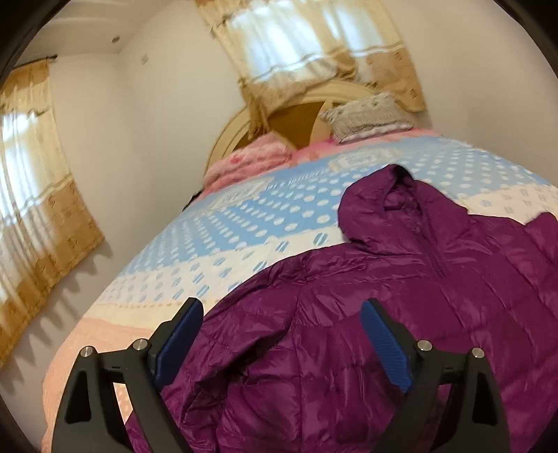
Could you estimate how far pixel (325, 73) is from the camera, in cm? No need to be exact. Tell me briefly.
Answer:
I'd estimate 116 cm.
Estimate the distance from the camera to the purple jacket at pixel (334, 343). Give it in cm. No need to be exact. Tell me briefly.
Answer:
The purple jacket at pixel (334, 343) sits about 17 cm away.
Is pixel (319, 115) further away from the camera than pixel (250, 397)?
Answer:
Yes.
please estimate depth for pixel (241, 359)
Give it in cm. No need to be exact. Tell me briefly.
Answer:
18 cm from the camera.
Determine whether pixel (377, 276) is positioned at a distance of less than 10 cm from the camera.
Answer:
No.
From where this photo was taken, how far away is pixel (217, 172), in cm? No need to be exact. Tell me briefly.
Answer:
About 126 cm from the camera.
